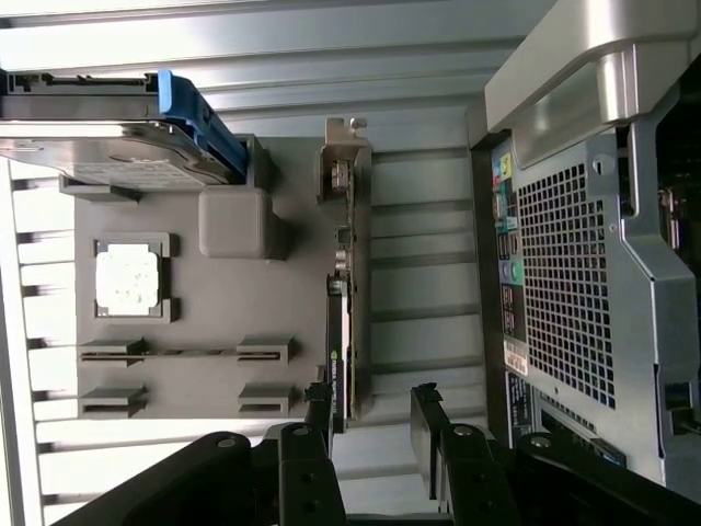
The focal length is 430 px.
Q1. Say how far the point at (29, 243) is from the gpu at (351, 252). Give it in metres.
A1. 0.255 meters.

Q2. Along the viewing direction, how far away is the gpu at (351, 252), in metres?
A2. 0.242 meters.

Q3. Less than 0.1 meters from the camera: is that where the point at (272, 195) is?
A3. No.

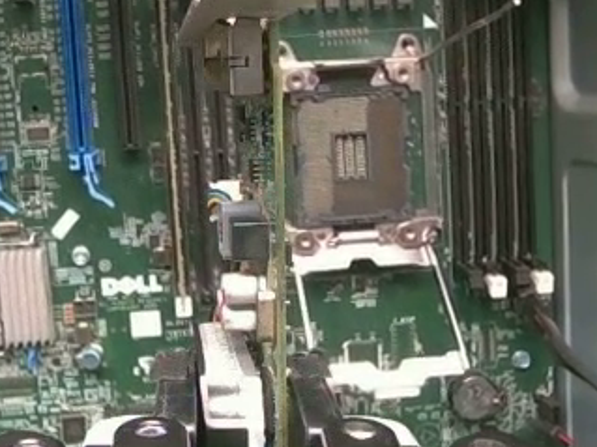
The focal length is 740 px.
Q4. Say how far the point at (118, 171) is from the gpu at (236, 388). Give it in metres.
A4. 0.195 meters.

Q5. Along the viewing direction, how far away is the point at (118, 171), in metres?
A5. 0.312 meters.

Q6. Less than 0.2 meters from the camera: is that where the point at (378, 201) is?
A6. No.

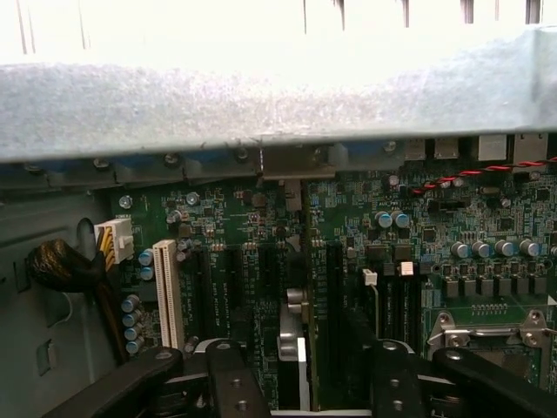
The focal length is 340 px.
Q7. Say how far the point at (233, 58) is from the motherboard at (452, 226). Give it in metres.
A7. 0.192 meters.

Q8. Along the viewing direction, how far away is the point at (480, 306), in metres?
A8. 0.211 meters.

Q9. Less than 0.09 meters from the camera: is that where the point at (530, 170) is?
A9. No.

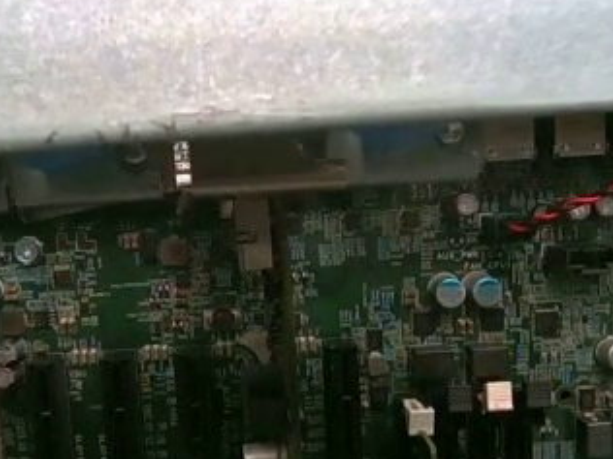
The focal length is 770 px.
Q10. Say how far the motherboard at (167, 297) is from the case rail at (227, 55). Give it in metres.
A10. 0.157 meters.

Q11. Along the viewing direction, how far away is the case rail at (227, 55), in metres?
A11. 0.059 meters.

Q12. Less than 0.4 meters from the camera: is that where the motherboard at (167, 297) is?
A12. Yes.

